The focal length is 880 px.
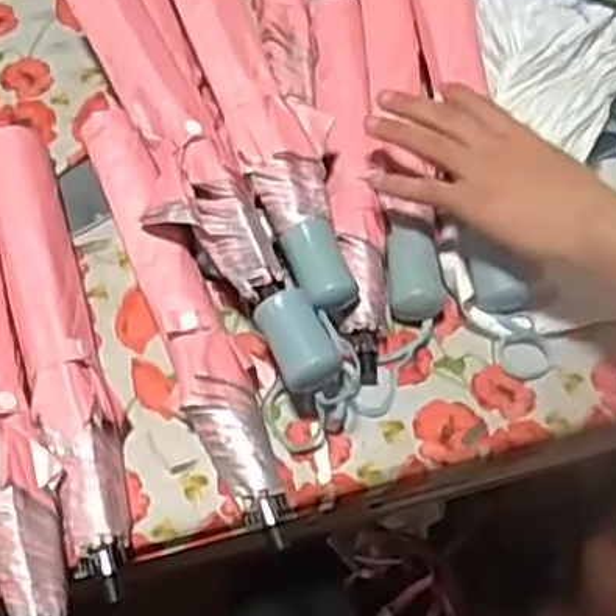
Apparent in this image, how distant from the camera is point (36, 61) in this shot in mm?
728

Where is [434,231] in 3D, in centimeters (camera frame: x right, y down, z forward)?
(9.2, -5.6, 64.9)

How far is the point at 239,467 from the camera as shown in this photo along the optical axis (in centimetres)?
54.2

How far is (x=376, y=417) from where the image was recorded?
23.47 inches

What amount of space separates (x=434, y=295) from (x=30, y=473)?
0.29 metres

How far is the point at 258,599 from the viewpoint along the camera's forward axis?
27.55 inches

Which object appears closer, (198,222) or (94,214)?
(198,222)

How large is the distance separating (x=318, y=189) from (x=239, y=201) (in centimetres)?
6.2

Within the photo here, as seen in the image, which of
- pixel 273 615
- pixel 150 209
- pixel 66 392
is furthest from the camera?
pixel 273 615

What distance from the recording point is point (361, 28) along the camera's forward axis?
2.367ft

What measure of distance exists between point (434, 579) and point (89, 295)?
0.80 meters

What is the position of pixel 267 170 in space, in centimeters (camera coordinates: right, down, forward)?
(-2.8, -9.4, 60.8)

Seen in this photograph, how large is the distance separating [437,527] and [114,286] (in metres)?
0.84

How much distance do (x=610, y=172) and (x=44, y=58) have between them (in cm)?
47.5

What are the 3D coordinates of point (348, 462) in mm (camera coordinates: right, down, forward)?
(26, 100, 576)

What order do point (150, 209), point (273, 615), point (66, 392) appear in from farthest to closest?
point (273, 615) > point (150, 209) > point (66, 392)

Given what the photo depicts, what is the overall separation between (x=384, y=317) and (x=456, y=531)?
772 mm

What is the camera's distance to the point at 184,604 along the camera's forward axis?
44.55 inches

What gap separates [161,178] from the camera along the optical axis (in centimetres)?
61.0

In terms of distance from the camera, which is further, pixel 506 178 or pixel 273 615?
pixel 273 615

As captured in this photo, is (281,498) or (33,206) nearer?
(281,498)

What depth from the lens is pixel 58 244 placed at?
605mm

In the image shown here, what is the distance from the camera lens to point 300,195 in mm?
606
